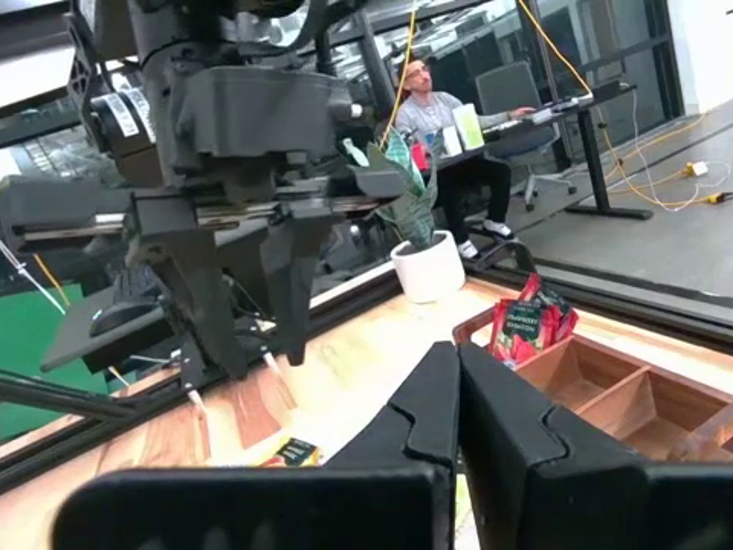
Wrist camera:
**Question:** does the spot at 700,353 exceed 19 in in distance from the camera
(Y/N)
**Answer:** N

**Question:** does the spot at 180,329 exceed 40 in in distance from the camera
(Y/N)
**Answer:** N

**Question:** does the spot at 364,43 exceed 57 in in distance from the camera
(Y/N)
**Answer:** Y

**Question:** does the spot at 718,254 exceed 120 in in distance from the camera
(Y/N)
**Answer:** N

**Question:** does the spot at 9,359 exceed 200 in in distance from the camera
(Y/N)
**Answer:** N

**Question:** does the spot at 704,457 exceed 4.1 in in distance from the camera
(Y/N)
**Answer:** Y

